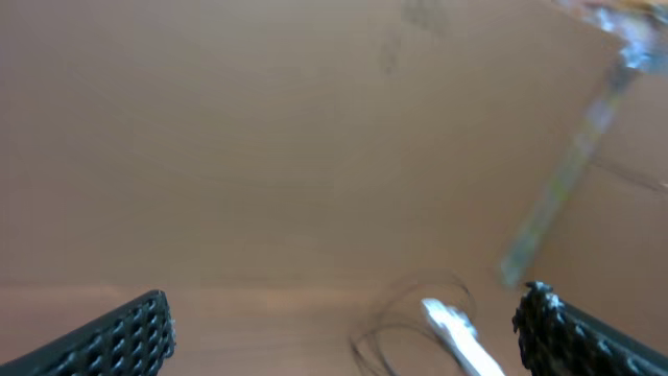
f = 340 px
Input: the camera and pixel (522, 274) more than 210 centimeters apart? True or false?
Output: False.
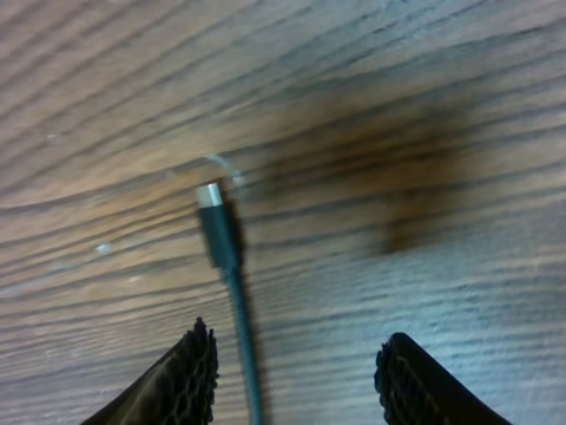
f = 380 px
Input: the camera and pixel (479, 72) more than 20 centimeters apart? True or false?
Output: False.
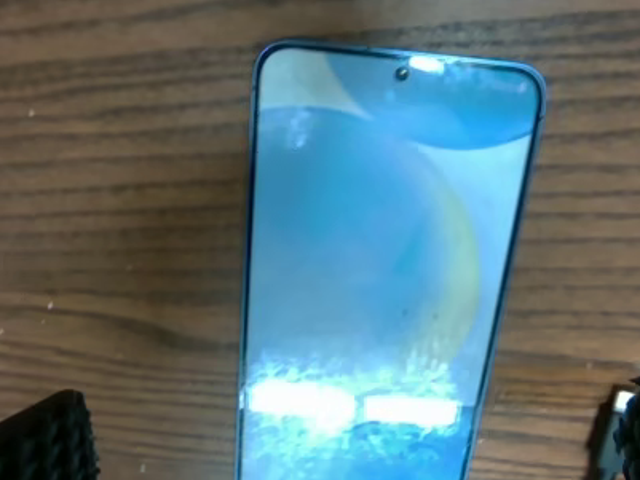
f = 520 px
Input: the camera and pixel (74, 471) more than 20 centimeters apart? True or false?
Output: False.
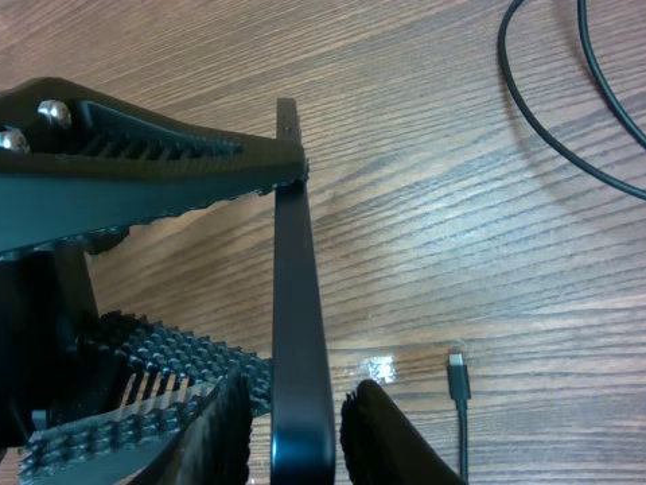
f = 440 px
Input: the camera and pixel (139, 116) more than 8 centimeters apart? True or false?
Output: True.
